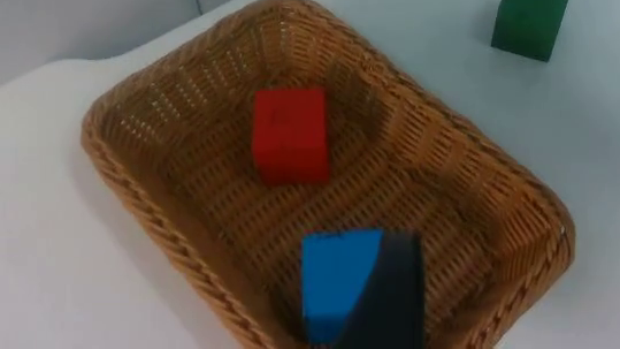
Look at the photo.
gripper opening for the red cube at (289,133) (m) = 0.049
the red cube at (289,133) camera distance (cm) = 46.6
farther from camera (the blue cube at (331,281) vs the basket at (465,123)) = basket
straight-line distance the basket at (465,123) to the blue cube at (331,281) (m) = 0.137
